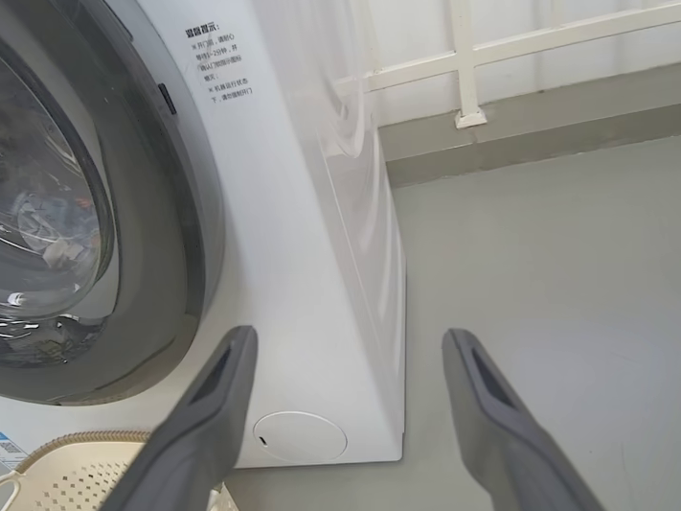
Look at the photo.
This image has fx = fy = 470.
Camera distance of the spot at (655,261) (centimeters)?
About 70.4 centimeters.

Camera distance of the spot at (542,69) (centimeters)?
About 116.0 centimeters.

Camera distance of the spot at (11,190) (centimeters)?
About 45.5 centimeters.

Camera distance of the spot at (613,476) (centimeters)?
About 46.4 centimeters.

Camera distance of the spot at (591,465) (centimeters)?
About 47.9 centimeters.

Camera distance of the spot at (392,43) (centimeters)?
About 107.8 centimeters.

